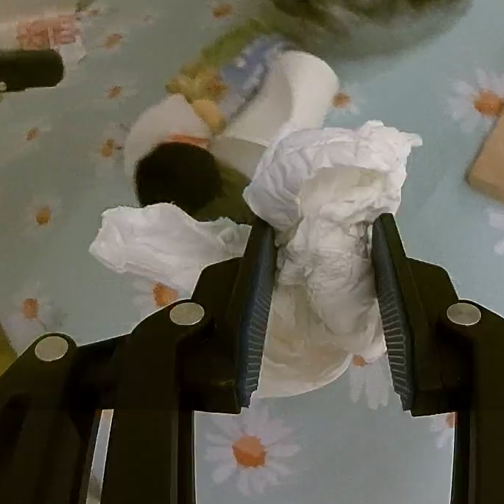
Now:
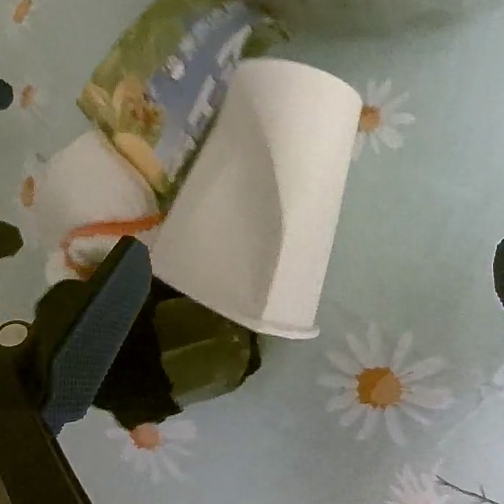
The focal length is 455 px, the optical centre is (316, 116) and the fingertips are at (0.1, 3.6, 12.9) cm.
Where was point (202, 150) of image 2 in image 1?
[248, 104]
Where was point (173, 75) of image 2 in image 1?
[238, 65]
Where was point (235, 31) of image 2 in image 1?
[277, 43]
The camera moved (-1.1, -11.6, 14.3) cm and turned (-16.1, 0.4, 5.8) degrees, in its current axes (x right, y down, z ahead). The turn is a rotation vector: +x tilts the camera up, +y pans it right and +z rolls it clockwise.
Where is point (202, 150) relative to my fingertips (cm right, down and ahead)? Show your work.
In image 1: (248, 104)
Lens distortion: small
With the camera's turn undone = (248, 104) rotated by (16.1, -0.4, -5.8) degrees = (234, -21)
Parallax in y = -21 − 150 = -171 px
Pixels from centre = -21 − 116 = -137 px
Depth = (focal length × move down − pixels from centre × move ahead) / parallax = (455 × (-11.6) − (-137) × 14.3) / (-171) = (-5278 − (-1959.1)) / (-171) = -3318.9 / (-171) = 19.4 cm
Right of the camera = (x − centre x) × depth / focal length = (202 − 316) × 19.4 / 455 = -4.9 cm
Down from the camera = (y − centre y) × depth / focal length = (150 − 116) × 19.4 / 455 = 1.4 cm
From the fingertips = (right, down, depth) − fingertips = (-4.9, 1.4, 19.4) − (0.1, 3.6, 12.9) = (-5.0, -2.2, 6.5) cm
Between the fingers? no
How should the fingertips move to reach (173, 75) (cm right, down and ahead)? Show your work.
In image 1: (238, 65)
Lens distortion: small
With the camera's turn undone = (238, 65) rotated by (16.1, -0.4, -5.8) degrees = (217, -63)
Parallax in y = -63 − 75 = -138 px
Pixels from centre = -63 − 116 = -179 px
Depth = (focal length × move down − pixels from centre × move ahead) / parallax = (455 × (-11.6) − (-179) × 14.3) / (-138) = (-5278 − (-2559.7)) / (-138) = -2718.3 / (-138) = 19.7 cm
Right of the camera ≈ -6.4 cm
Down from the camera ≈ -1.9 cm
From the fingertips = (right, down, depth) − fingertips = (-6.4, -1.9, 19.7) − (0.1, 3.6, 12.9) = (-6.5, -5.5, 6.8) cm
Between the fingers? no
